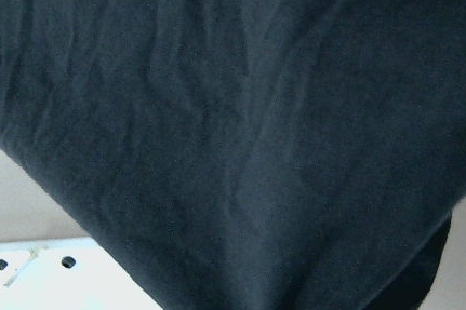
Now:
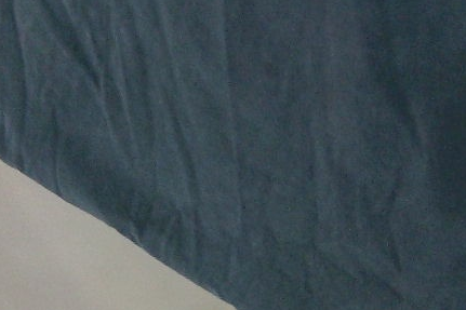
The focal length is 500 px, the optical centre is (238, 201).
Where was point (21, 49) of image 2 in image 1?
out of view
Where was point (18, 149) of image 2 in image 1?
out of view
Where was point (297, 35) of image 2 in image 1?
out of view
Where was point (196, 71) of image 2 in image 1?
out of view
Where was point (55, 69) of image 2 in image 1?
out of view
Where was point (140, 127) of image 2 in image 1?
out of view
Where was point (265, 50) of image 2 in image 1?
out of view
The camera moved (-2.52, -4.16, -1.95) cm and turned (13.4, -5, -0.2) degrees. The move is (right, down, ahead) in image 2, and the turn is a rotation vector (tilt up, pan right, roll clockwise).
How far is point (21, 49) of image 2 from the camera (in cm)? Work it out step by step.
In image 1: out of view, so can't triangulate
Estimated depth ~ 25.9 cm
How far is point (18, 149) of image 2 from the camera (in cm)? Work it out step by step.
In image 1: out of view, so can't triangulate
Estimated depth ~ 29.2 cm
